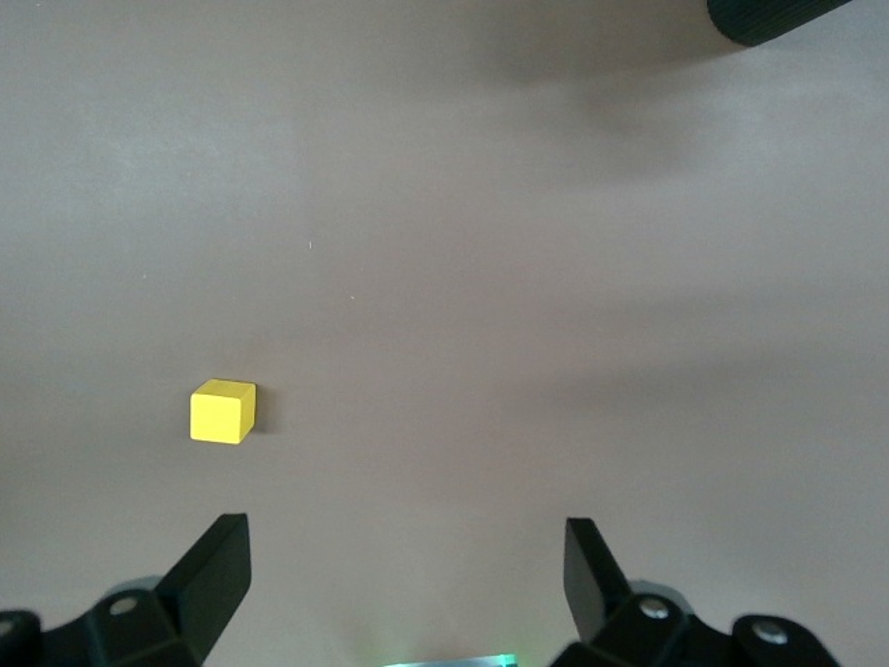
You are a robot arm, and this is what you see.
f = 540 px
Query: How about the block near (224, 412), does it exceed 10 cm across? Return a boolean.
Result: false
